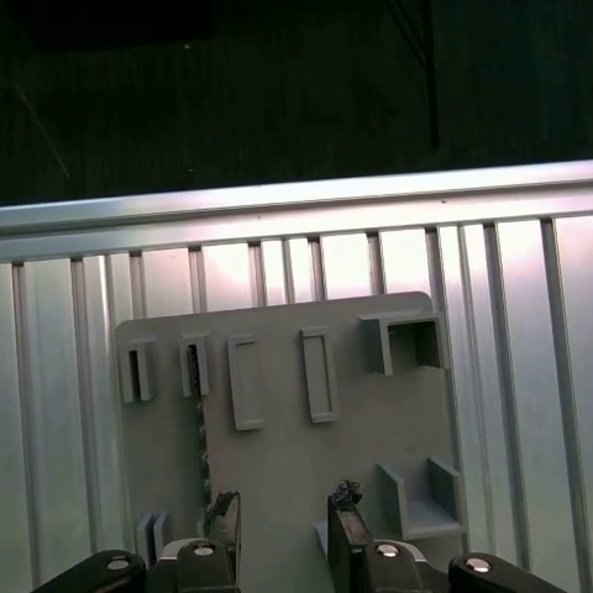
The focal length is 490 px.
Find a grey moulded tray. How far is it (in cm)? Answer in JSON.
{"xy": [273, 404], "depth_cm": 31.6}
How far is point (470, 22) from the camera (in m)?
1.16
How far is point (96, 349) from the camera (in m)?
0.32
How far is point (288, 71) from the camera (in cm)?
113.6
